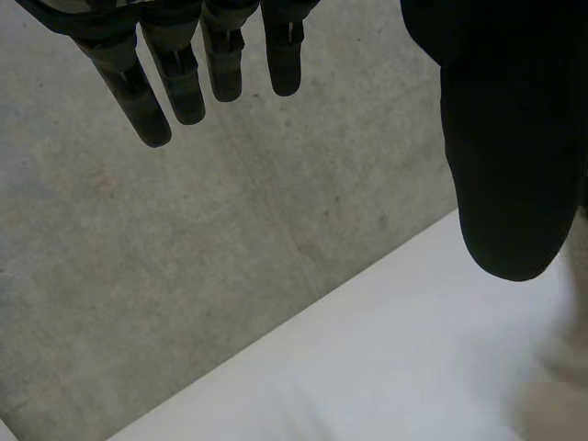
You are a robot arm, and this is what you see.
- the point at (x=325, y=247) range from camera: 77 centimeters
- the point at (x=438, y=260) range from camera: 68 centimeters
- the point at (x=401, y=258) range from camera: 76 centimeters
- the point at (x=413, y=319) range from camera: 55 centimeters
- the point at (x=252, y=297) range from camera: 72 centimeters
